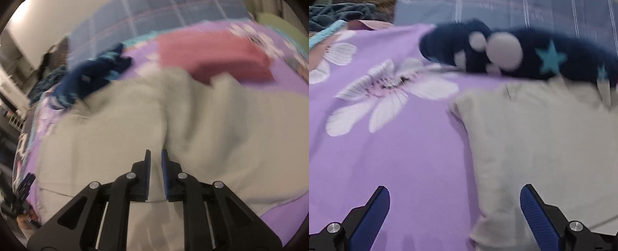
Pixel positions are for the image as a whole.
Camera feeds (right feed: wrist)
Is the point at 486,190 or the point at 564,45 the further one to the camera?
the point at 564,45

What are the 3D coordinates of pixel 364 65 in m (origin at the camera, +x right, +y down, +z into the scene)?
(-0.213, -0.134, 0.366)

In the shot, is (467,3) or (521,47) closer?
(521,47)

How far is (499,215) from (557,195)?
0.193ft

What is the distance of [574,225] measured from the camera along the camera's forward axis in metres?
0.07

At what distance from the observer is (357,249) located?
60 millimetres

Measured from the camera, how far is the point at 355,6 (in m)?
0.70

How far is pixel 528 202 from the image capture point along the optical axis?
10.2 centimetres

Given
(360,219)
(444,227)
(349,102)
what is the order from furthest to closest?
(349,102) → (444,227) → (360,219)

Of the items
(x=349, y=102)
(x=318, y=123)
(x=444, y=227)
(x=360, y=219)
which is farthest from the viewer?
(x=349, y=102)

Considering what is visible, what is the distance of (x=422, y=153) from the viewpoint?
17.5cm

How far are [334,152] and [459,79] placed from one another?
0.21m

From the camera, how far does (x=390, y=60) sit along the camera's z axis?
0.38 m

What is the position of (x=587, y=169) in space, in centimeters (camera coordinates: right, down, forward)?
(12.7, 4.3, 16.5)

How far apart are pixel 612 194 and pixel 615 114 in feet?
0.56

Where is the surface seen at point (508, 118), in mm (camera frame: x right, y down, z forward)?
(51, -8, 216)

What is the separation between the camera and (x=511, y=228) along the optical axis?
11.4cm

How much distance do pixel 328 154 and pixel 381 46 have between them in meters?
0.35

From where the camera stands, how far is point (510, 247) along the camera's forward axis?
0.345ft

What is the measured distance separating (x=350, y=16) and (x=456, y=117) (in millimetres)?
823

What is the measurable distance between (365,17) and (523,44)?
2.560 feet

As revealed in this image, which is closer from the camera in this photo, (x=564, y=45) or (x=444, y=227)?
(x=444, y=227)

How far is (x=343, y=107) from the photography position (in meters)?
0.25
